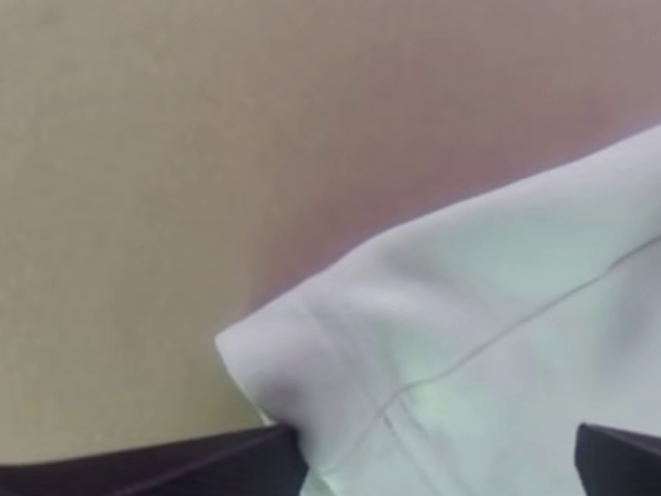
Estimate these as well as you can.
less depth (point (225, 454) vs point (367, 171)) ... point (225, 454)
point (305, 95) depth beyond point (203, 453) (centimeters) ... 5
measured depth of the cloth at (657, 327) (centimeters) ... 12
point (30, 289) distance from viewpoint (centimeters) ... 12
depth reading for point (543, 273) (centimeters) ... 12
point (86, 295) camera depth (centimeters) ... 12
